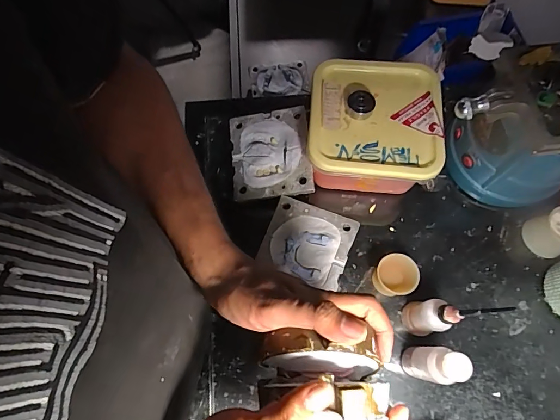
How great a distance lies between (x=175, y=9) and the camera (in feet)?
4.987

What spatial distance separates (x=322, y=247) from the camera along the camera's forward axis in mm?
496

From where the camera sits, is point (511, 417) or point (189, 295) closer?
point (189, 295)

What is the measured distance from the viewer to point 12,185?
15.7 cm

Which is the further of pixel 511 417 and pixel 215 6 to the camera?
pixel 215 6

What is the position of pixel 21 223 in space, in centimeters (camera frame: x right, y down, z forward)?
(-11.1, 0.6, 16.0)

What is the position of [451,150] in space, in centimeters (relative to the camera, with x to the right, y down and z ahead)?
(25.5, -8.9, 55.5)

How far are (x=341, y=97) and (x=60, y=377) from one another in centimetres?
44.6

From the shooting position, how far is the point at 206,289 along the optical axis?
0.956ft

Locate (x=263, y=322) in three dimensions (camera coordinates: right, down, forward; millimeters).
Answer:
(-11, 79, 261)

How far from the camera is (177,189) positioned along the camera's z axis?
315 mm

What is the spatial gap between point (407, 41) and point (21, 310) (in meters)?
0.942

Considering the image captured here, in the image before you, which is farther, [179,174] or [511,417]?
[511,417]

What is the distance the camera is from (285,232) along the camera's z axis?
50.3cm

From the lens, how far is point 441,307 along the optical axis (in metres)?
0.426

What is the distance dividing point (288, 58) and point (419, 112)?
51.5 centimetres

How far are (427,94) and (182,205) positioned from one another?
1.244 feet

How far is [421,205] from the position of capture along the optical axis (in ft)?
1.847

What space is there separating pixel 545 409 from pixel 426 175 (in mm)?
333

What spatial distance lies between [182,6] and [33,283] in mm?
1601

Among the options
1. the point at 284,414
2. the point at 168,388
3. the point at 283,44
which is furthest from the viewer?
the point at 283,44

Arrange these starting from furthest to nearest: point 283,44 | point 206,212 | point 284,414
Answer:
1. point 283,44
2. point 206,212
3. point 284,414

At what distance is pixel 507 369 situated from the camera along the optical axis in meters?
0.485
